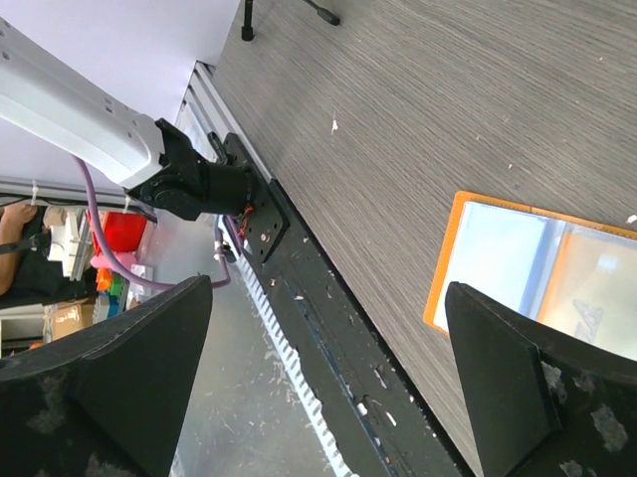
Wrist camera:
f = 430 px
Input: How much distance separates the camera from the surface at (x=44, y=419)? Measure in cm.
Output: 6.7 centimeters
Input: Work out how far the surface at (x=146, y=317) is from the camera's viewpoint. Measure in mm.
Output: 106 millimeters
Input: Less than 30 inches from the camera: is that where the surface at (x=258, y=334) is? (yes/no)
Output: yes
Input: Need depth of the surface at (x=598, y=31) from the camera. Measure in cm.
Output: 24.7 centimeters
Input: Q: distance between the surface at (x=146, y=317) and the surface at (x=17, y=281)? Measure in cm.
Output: 167.9 centimeters
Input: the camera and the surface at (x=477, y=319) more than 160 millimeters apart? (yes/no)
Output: no
